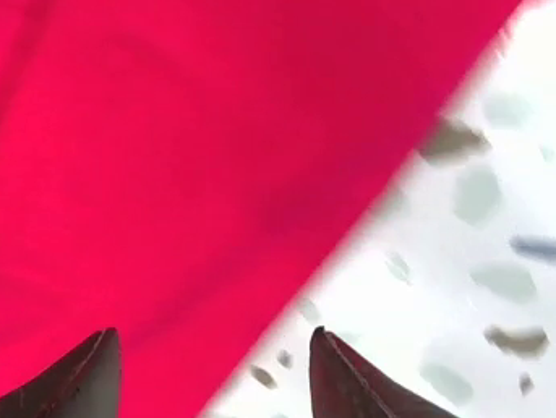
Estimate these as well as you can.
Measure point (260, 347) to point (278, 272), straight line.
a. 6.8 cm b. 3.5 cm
b.

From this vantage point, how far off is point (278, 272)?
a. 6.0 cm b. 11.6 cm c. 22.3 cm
c.

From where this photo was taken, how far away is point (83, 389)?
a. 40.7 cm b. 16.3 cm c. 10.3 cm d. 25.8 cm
c.

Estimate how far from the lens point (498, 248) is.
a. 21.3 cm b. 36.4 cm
a.

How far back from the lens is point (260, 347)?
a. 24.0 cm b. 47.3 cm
a.

